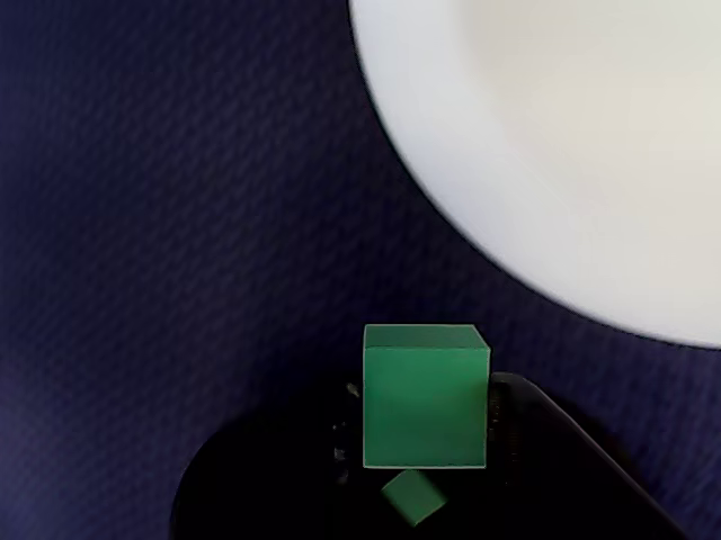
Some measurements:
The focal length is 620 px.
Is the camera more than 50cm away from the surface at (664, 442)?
no

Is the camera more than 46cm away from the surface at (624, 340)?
no

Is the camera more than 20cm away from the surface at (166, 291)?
yes

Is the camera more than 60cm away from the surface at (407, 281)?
no

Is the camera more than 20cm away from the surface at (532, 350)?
yes

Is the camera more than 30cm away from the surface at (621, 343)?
no

